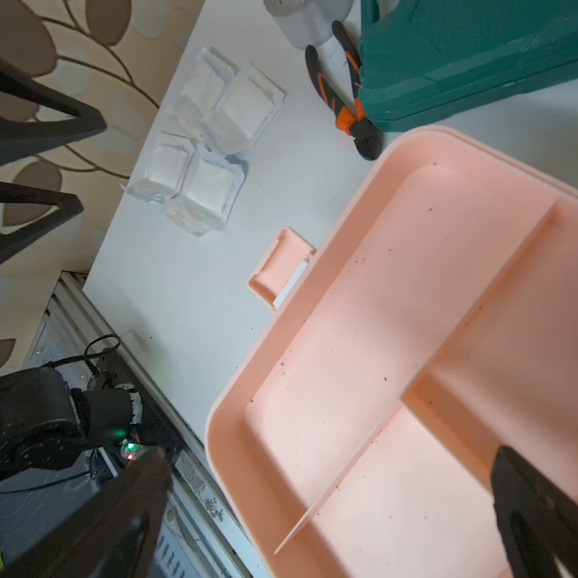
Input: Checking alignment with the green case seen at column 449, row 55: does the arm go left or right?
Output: Right.
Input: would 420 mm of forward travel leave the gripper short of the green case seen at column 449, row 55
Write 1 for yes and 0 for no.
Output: 0
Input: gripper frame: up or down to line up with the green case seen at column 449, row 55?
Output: Up.
